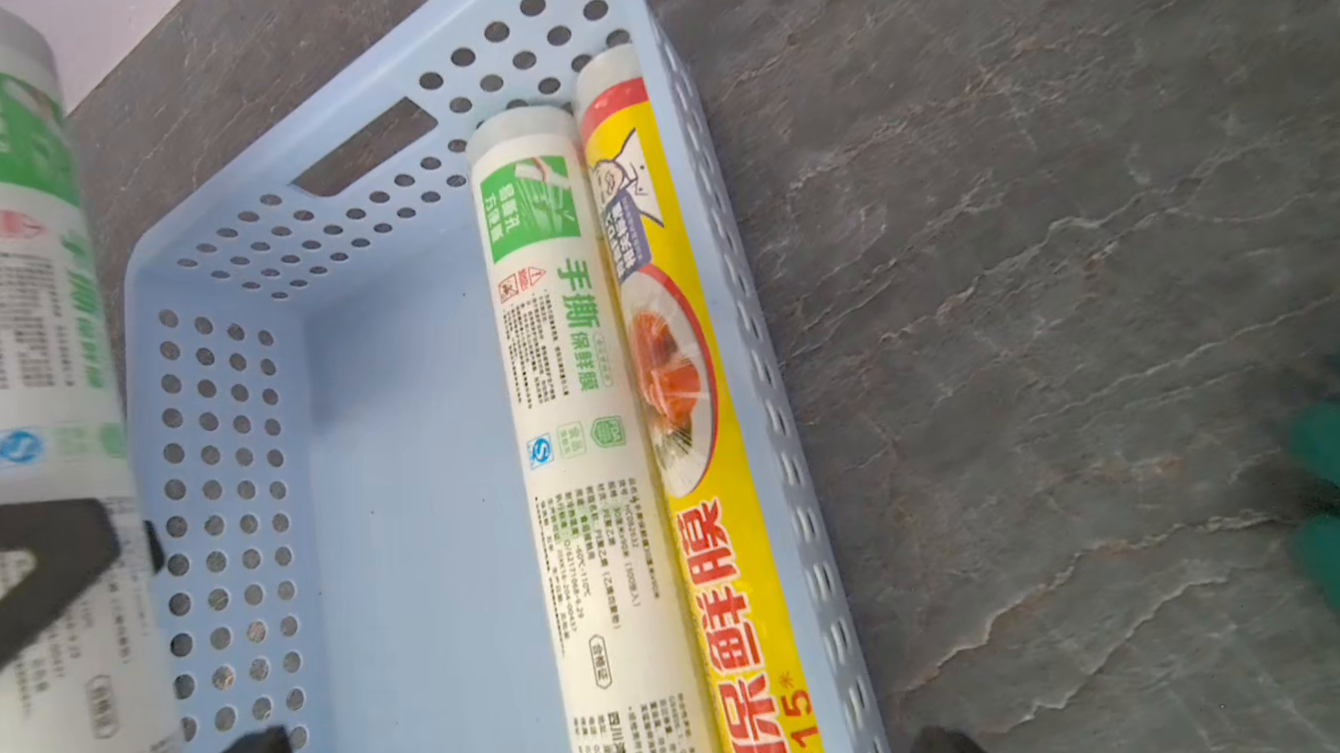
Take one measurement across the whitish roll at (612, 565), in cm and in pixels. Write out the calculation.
Real span ≈ 4.1 cm
Opposite edges: (542, 578), (673, 554)
Span in the image = √((673 − 542)² + (578 − 554)²) = 133 px
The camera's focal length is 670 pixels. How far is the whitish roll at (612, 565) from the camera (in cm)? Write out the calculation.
Distance from the camera = focal length × real span / span in the image = 670 × 4.1 / 133 = 20.7 cm
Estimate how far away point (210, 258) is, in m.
0.301
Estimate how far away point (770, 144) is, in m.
0.242
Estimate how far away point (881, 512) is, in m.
0.208
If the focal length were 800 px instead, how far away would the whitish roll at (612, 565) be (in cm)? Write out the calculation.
Distance from the camera = focal length × real span / span in the image = 800 × 4.1 / 133 = 24.7 cm
